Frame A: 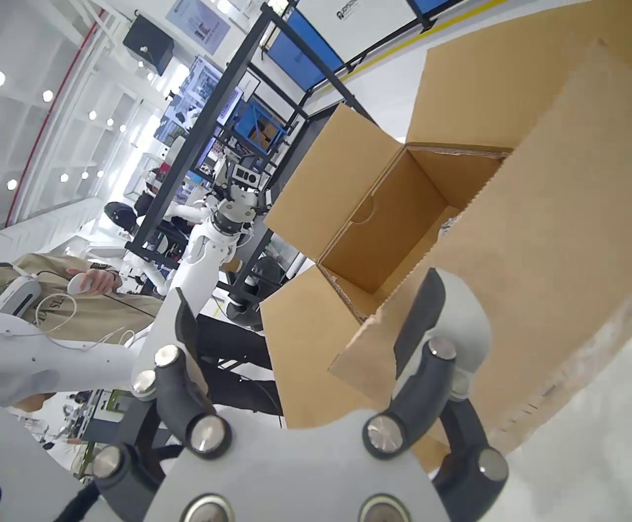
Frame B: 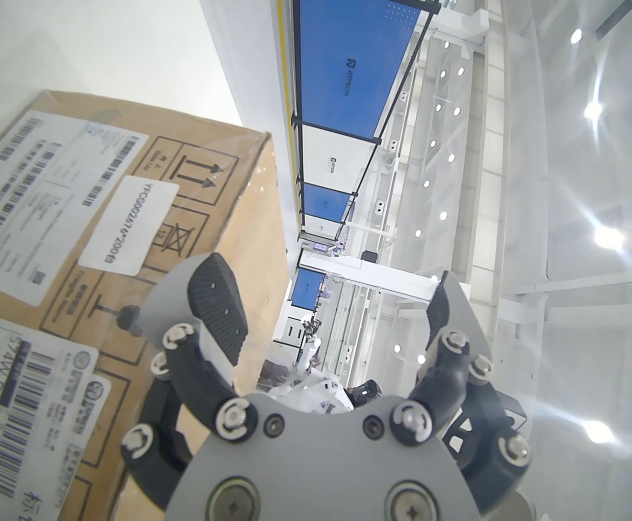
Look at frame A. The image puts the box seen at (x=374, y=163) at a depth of 14.4 inches.
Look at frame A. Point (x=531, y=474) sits 8.5 inches from the camera.
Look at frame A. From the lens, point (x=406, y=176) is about 14.7 inches away.
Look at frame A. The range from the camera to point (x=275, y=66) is 121.7 inches.
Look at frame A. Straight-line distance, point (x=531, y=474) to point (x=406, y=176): 15.5 inches.
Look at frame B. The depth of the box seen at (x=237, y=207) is 4.4 inches.
